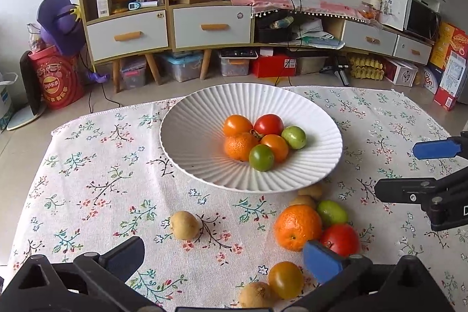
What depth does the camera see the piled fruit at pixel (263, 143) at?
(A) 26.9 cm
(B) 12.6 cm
A

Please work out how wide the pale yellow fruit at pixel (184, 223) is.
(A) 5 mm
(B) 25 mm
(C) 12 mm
B

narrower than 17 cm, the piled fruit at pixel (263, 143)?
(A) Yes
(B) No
A

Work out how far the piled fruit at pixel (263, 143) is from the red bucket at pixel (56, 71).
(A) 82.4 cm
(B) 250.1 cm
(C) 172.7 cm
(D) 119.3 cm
D

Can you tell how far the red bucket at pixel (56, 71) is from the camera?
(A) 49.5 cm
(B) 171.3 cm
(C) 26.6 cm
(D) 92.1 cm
D

